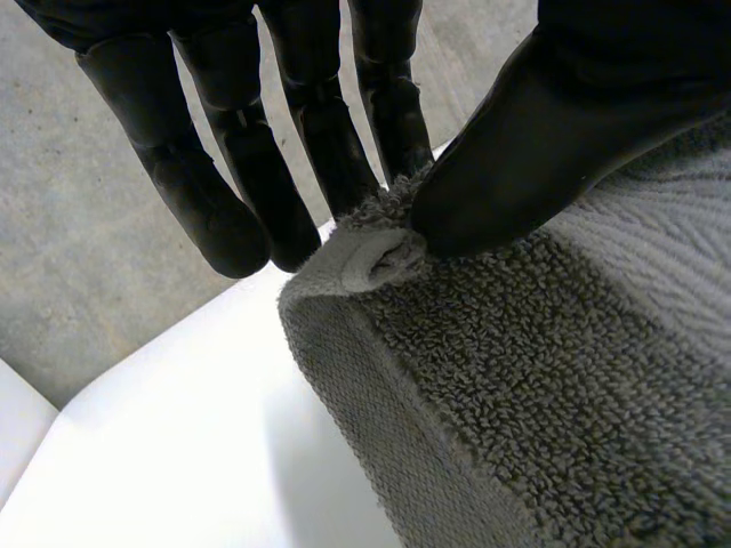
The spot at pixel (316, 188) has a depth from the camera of 51.4 cm.
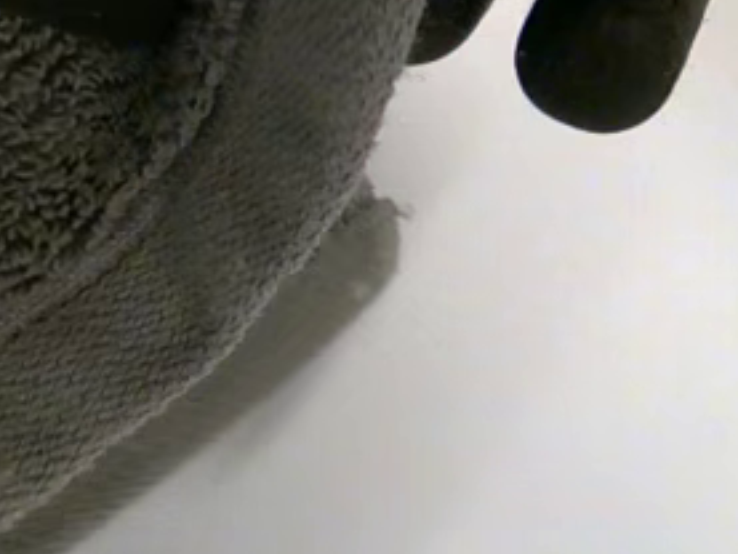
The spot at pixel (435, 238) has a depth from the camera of 24.8 cm.
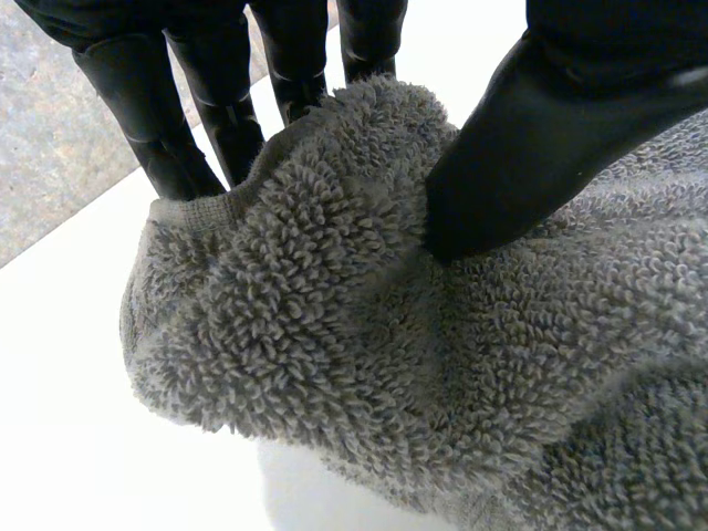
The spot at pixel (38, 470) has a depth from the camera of 27.8 cm.
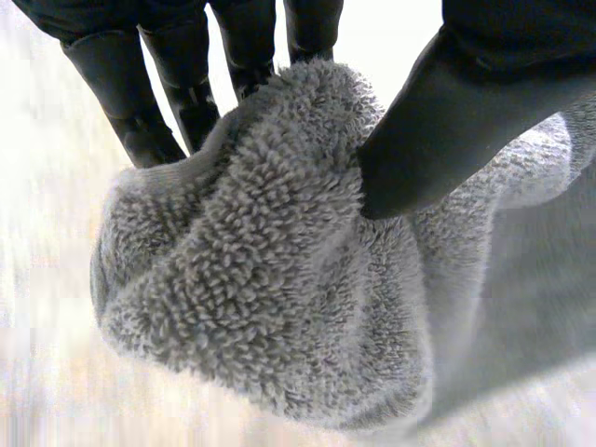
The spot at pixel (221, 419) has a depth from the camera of 48.7 cm.
